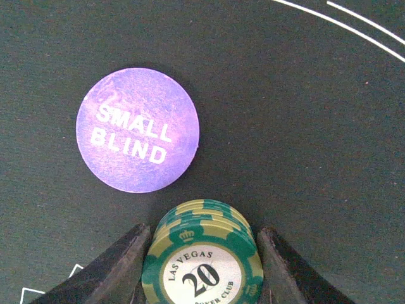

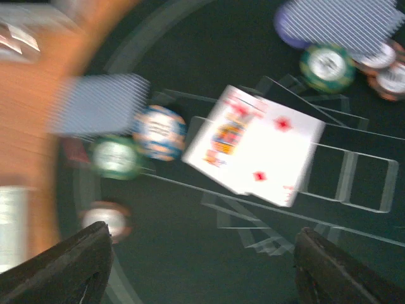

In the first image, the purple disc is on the left.
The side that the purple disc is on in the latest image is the right.
